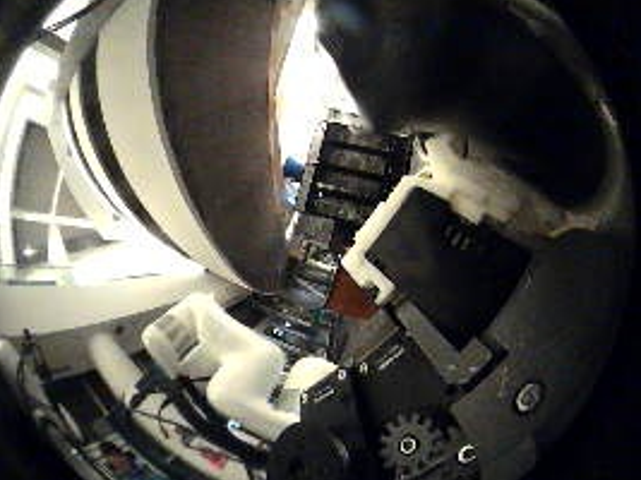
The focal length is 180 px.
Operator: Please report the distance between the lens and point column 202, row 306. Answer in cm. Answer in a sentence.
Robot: The z-distance from the camera to point column 202, row 306 is 30.3 centimeters.
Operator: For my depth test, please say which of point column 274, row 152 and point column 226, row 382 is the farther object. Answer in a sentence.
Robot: Of point column 274, row 152 and point column 226, row 382, the more remote from the camera is point column 274, row 152.
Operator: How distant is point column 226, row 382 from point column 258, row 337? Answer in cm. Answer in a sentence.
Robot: Measured in 3D, the distance from point column 258, row 337 to point column 226, row 382 is 10.5 centimeters.
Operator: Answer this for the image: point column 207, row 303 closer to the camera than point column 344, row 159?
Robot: yes
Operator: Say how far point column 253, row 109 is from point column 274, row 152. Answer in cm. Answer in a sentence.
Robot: The direct distance between point column 253, row 109 and point column 274, row 152 works out to 91.5 centimeters.
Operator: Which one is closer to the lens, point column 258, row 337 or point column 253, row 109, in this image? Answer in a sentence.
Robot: Of point column 258, row 337 and point column 253, row 109, the camera is closer to point column 258, row 337.
